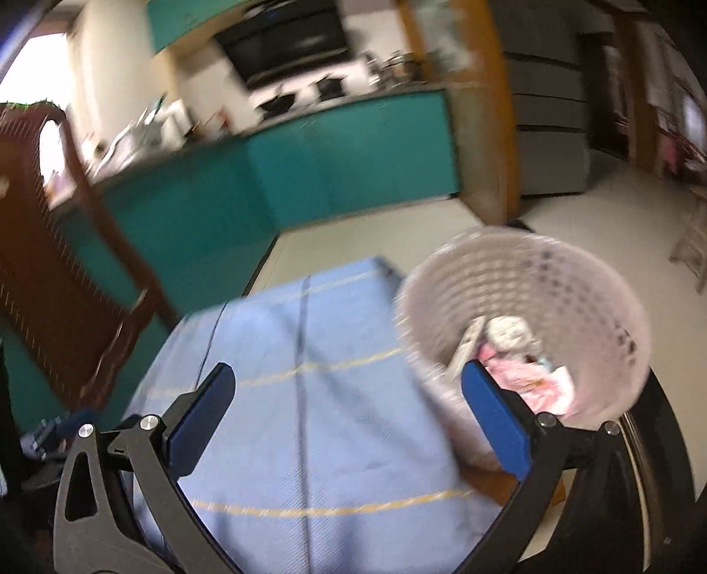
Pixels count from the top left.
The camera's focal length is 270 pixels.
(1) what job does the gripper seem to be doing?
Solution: maybe tidying bits into or out of a basket
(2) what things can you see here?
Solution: a basket, blue cloth, wooden chair, teal cabinets, pots and a range hood
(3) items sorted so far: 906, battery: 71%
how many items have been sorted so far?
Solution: 906 items
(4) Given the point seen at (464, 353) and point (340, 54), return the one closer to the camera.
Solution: the point seen at (464, 353)
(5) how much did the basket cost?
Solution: i can't tell the price of the basket from a photo.
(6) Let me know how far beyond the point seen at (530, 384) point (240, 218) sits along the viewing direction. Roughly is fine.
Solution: 1.1 meters
